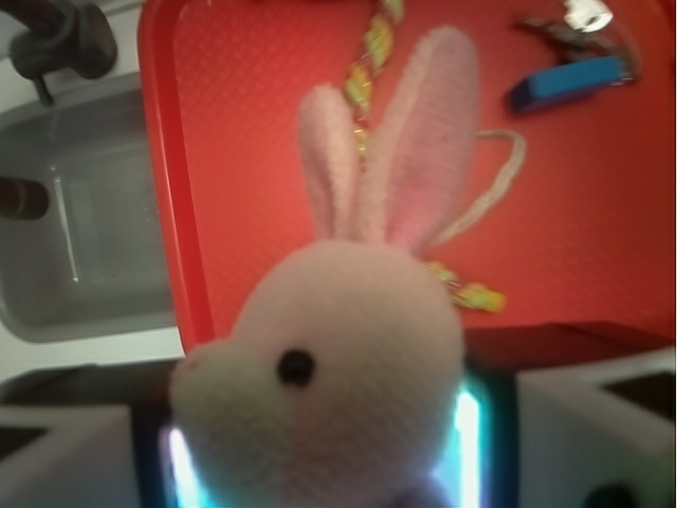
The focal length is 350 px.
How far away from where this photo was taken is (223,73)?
0.21m

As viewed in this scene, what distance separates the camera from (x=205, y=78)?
214 millimetres

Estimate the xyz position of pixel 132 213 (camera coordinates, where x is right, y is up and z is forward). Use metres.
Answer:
(-0.159, 0.039, 0.288)

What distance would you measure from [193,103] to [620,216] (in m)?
0.28

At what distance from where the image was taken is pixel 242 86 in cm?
21.4

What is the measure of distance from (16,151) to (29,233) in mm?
71

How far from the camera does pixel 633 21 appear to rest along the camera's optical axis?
0.19 metres

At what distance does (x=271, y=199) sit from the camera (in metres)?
0.22

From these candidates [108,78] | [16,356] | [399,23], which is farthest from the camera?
[16,356]

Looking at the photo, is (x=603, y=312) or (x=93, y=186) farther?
(x=93, y=186)

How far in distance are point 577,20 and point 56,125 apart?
0.38 m

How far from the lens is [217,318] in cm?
22.8

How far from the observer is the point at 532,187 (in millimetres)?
209

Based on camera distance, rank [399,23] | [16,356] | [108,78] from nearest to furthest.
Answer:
[399,23] < [108,78] < [16,356]

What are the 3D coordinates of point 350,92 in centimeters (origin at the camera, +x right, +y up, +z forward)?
(1.6, 9.4, 19.5)

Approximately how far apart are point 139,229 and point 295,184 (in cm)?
15.6

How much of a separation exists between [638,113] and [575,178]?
6.3 cm

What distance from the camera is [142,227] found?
0.29 meters

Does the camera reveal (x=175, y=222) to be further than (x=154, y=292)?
No

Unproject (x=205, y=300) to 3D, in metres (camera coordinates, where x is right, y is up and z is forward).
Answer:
(-0.075, -0.026, 0.225)

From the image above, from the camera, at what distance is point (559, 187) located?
0.21 m

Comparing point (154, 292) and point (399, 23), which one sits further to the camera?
point (154, 292)

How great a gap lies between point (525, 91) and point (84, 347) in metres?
0.35
